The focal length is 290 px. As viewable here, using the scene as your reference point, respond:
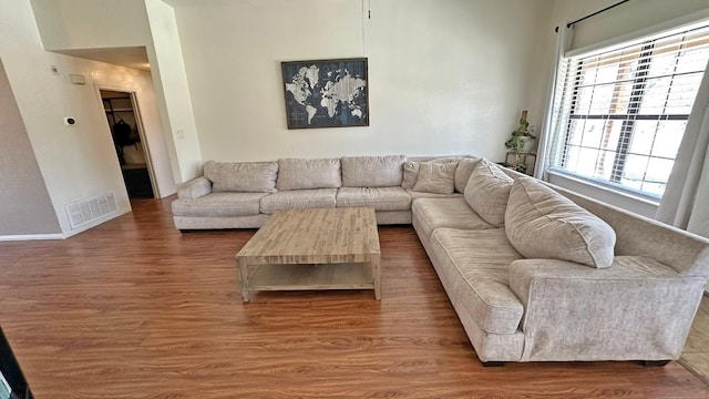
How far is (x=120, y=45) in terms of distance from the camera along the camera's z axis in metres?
3.41

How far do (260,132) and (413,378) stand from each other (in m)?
3.59

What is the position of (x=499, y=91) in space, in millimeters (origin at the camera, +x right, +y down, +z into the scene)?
(1908, -1426, 3875)

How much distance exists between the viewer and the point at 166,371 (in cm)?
159

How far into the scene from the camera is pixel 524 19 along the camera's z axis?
3.63 metres

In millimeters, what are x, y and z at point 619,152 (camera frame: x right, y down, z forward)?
(2517, -447, 2785)

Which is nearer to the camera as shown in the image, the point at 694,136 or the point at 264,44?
the point at 694,136

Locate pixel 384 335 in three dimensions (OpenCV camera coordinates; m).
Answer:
(0.19, 0.83, 1.79)

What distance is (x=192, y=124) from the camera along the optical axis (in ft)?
13.3

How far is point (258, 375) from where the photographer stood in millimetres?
1550

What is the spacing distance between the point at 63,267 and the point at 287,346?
263 centimetres

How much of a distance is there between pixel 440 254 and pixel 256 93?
3261 mm

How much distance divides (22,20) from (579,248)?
217 inches

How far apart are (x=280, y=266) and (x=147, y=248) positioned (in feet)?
5.80

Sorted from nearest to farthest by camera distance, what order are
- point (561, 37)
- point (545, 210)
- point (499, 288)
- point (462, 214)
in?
point (499, 288), point (545, 210), point (462, 214), point (561, 37)

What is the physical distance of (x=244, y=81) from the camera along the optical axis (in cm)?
394

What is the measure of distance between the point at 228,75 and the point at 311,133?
4.34 feet

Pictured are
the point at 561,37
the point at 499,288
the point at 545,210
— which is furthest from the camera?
the point at 561,37

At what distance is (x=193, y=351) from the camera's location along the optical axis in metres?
1.72

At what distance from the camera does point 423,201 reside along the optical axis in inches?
124

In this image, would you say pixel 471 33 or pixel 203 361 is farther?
pixel 471 33

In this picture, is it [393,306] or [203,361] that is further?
[393,306]

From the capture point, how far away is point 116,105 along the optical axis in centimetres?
528
